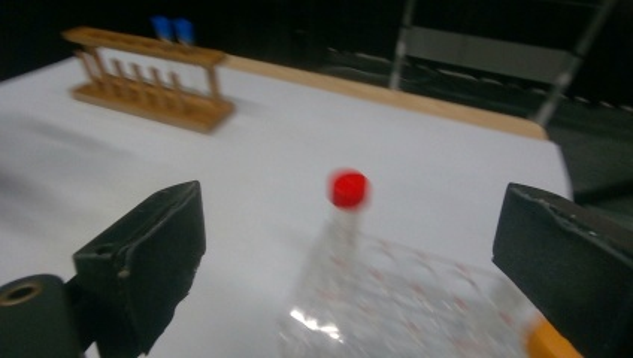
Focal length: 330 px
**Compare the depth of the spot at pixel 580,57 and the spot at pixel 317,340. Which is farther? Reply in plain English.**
Measured from the camera, the farther of the spot at pixel 580,57 and the spot at pixel 317,340 is the spot at pixel 580,57.

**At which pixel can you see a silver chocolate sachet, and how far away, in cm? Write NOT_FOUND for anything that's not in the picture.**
NOT_FOUND

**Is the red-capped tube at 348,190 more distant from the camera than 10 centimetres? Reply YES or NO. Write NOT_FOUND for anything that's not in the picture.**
YES

